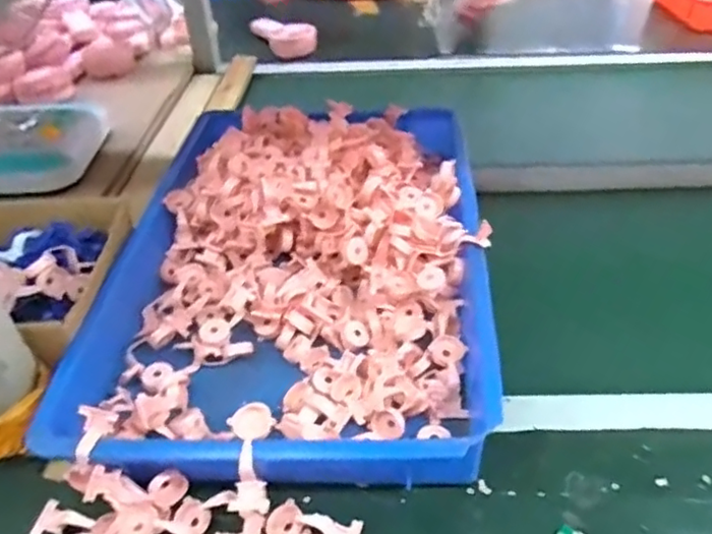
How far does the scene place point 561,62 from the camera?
47.15 inches

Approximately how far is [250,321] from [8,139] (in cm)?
45.2

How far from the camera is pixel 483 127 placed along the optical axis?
4.144 ft

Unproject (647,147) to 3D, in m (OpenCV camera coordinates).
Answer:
(0.609, -0.249, 1.262)

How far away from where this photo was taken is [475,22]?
1.195 m

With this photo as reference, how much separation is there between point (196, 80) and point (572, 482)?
89.4 centimetres

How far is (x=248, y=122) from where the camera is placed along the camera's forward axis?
0.731 meters

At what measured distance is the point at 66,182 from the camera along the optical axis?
0.823 metres

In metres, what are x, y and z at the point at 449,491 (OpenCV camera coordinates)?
(0.077, 0.185, 0.498)

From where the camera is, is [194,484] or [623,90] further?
[623,90]

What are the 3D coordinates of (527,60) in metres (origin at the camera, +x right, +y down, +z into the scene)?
(0.338, -0.407, 1.195)

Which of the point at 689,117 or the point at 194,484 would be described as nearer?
the point at 194,484

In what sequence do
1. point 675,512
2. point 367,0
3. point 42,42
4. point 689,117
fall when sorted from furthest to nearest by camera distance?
point 367,0 > point 689,117 > point 42,42 > point 675,512

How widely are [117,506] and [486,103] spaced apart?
1.030 meters

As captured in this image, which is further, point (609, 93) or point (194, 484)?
point (609, 93)

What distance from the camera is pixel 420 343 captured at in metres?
0.573

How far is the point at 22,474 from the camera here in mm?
530

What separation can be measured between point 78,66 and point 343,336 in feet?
2.530

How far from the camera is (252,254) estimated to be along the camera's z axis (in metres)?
0.667

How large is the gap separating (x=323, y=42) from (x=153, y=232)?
35.41 inches

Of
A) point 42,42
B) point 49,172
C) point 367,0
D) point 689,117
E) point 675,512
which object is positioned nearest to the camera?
point 675,512

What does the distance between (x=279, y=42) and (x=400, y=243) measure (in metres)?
0.691

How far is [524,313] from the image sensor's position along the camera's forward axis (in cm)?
65.7
